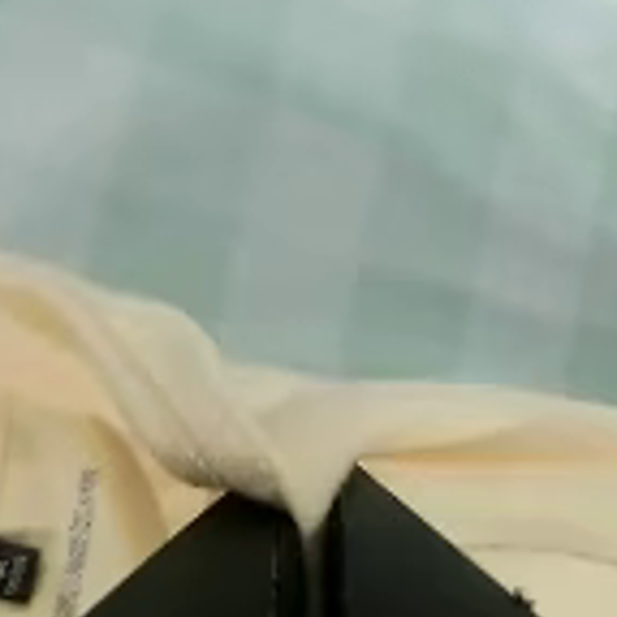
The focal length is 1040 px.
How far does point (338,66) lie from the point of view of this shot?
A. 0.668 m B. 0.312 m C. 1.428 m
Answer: B. 0.312 m
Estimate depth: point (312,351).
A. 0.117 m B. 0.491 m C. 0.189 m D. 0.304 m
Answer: D. 0.304 m
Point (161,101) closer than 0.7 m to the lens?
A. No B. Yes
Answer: B. Yes
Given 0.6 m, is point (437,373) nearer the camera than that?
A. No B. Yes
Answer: B. Yes
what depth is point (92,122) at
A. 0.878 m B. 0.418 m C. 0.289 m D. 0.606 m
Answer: C. 0.289 m
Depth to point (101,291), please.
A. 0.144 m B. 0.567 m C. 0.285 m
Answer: C. 0.285 m
